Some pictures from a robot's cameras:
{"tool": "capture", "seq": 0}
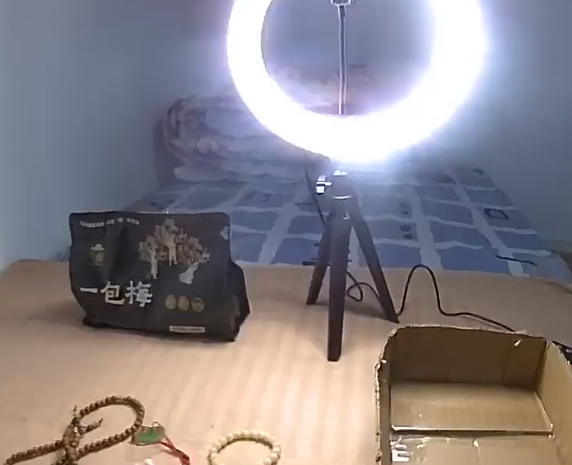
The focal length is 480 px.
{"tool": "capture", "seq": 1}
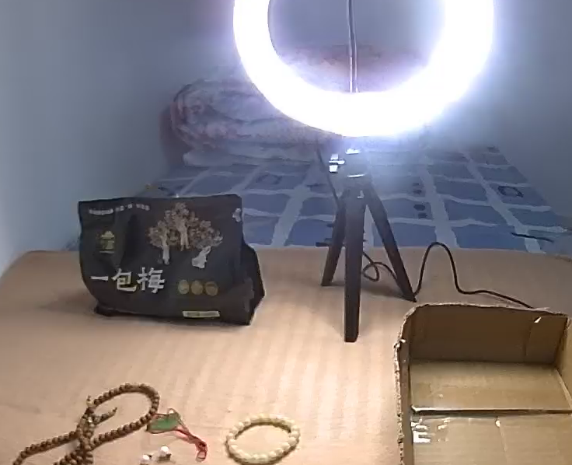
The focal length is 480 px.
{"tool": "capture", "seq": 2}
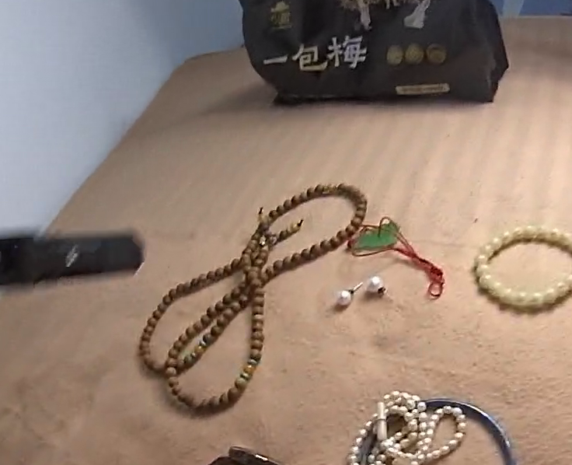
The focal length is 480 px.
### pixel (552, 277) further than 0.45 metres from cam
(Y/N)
N

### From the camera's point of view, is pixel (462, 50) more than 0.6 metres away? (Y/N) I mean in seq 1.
N

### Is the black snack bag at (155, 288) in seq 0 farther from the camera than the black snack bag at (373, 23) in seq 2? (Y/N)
Y

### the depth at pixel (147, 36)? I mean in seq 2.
0.672 metres

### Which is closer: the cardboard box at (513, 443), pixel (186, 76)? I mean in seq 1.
the cardboard box at (513, 443)

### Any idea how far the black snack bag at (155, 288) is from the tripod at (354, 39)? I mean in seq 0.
0.358 metres

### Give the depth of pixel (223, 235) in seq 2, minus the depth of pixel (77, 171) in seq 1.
-0.611 metres

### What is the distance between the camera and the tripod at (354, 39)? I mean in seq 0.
0.469 metres

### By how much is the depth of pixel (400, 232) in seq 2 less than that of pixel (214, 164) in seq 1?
1.066 metres

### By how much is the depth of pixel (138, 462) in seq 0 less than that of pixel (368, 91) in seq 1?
0.103 metres

